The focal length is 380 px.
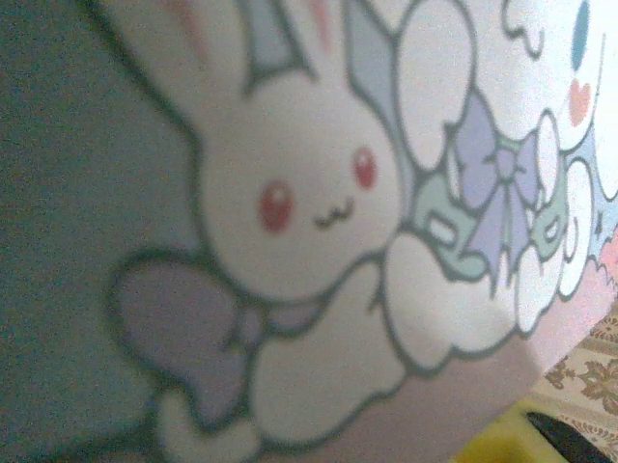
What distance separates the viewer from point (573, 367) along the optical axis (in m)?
0.499

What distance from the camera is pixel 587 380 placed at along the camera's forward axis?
487 mm
